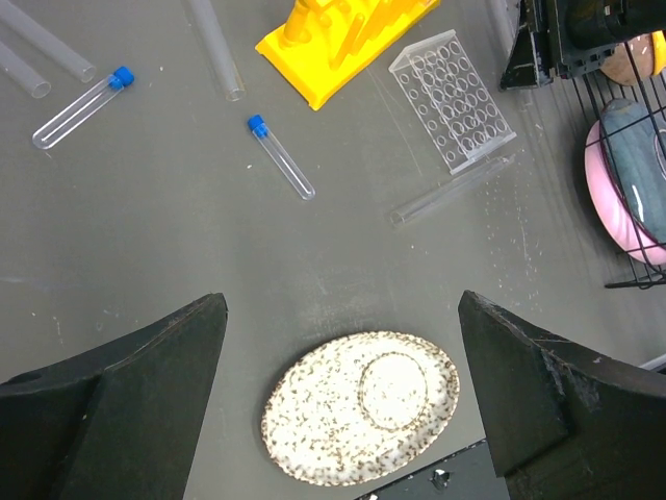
To be horizontally centred in the photo, the thin tube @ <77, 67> would need to move right.
The displacement taking the thin tube @ <77, 67> to the blue-capped vial @ <58, 127>, expressed in the camera's left/right, up/down and forward/back, is 0.5 centimetres left, 5.0 centimetres down and 1.3 centimetres back.
